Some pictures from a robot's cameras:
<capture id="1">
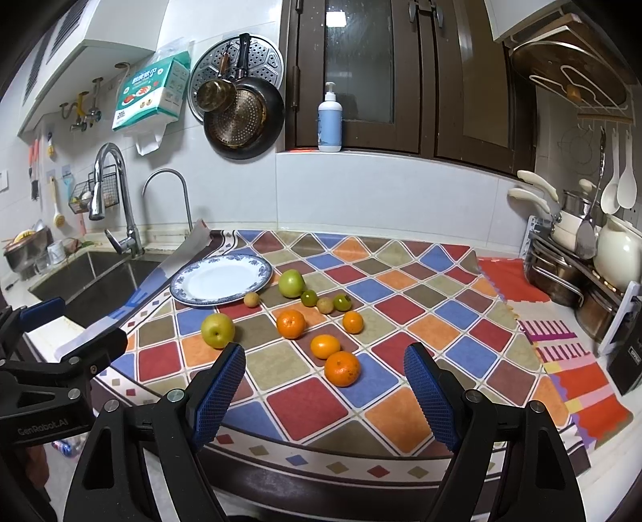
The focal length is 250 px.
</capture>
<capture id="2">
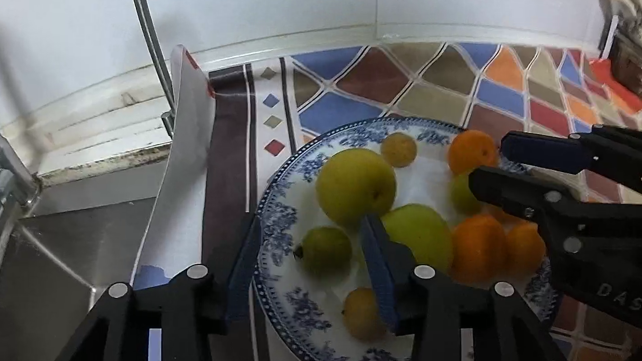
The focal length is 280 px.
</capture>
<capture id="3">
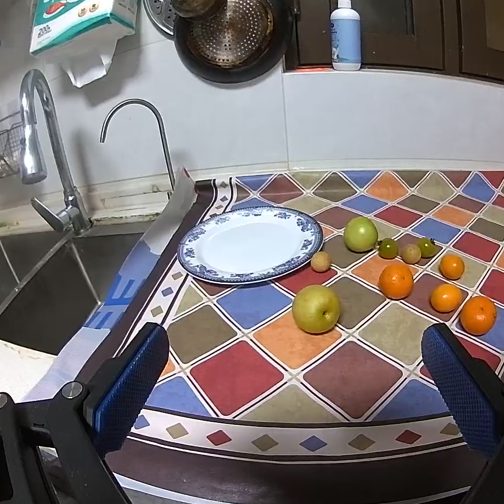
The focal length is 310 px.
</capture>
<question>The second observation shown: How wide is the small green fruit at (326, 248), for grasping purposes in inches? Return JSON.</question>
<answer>{"value_in": 1.1}</answer>
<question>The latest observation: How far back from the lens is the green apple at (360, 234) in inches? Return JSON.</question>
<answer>{"value_in": 16.2}</answer>
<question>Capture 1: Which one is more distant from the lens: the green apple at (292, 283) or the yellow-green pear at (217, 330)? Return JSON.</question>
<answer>{"value": "green apple"}</answer>
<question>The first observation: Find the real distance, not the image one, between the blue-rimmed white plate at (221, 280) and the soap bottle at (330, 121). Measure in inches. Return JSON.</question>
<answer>{"value_in": 17.5}</answer>
